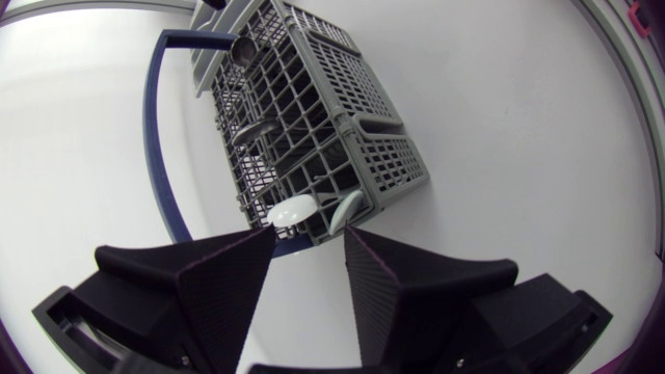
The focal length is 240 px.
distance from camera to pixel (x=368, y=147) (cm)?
15.2
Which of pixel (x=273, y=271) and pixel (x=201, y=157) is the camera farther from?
pixel (x=201, y=157)
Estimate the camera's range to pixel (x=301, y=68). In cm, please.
16.3
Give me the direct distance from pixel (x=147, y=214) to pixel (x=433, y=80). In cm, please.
73.7
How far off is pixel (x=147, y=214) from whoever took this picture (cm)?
53.6
